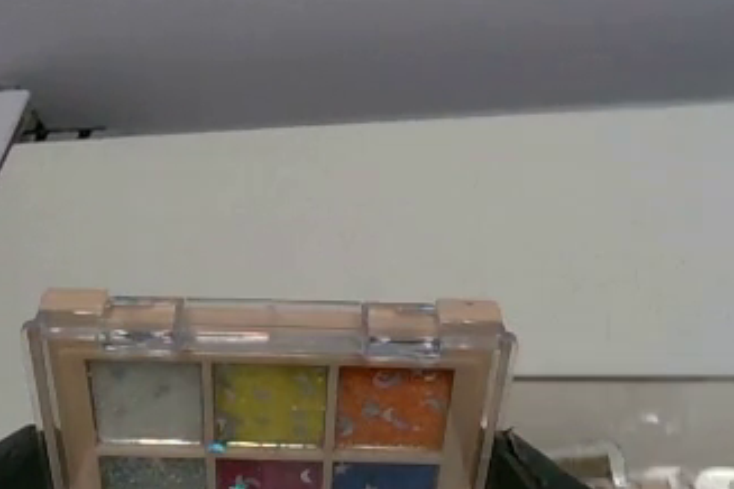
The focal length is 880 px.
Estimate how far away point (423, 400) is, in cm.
13.4
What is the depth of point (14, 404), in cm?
40.2
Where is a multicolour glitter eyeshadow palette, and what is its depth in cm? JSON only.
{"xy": [270, 465], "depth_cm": 14.0}
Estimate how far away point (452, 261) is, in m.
0.390
